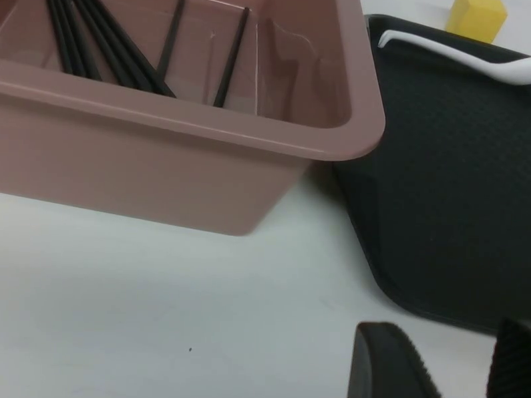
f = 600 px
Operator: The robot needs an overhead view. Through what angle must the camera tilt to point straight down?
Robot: 49 degrees
